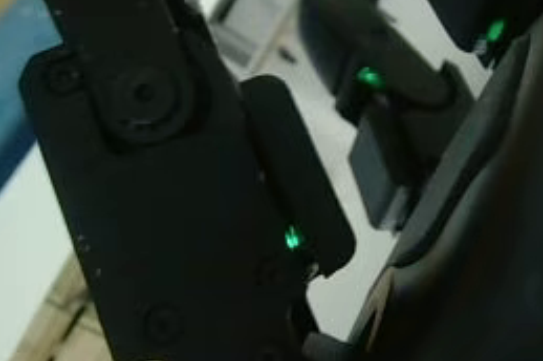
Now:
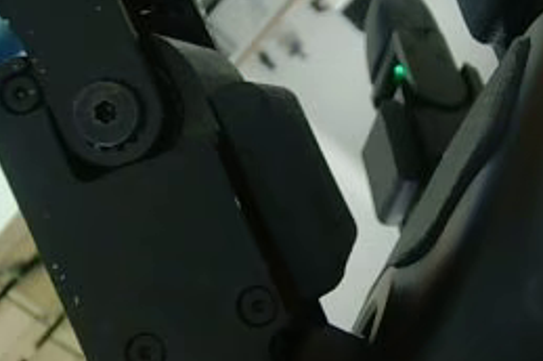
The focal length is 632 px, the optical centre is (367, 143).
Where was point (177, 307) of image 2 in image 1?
on the gripper
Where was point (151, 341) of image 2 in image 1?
on the gripper
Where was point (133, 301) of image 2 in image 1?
on the gripper
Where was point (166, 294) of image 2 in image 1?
on the gripper
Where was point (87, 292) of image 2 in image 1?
on the gripper
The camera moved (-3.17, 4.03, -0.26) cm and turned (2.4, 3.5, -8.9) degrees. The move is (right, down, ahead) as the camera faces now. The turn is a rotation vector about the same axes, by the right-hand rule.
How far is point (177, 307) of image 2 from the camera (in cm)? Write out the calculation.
In image 1: it moves with the camera, so can't triangulate
Depth ≈ 6.7 cm
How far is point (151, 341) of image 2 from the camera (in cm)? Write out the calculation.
In image 1: it moves with the camera, so can't triangulate
Depth ≈ 6.8 cm
